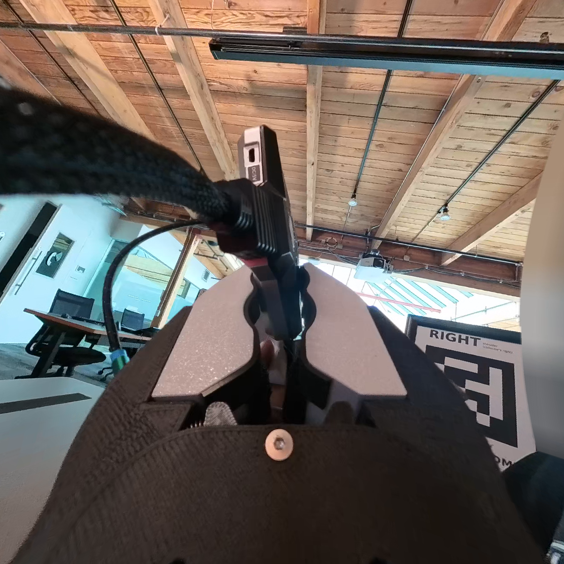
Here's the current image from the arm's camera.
Please tell me the depth of point (x=434, y=202) as seen from the camera. In meters, please.
It's roughly 3.32 m from the lens.
Range to point (x=31, y=41)? In meters, please.
That's 2.62 m.
How far is point (x=327, y=237) from where the picture was taken? In meters, please.
4.74 m, roughly.
Give me the range from the camera to point (x=90, y=306). In meters, please.
2.81 m.
how far away is point (x=275, y=27) from the camera in this shot
In meters, please.
It's roughly 1.98 m from the lens.
